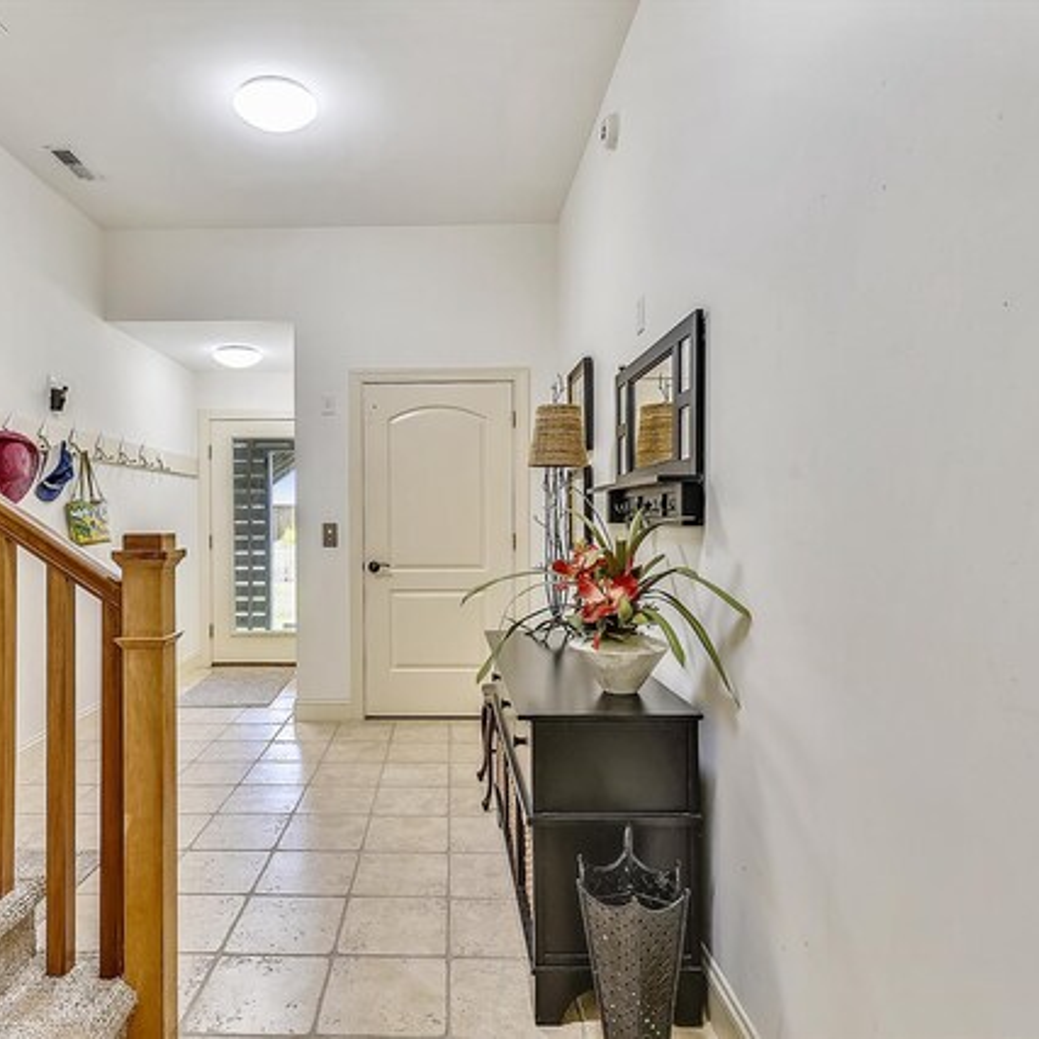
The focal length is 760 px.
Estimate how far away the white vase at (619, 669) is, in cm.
179.7
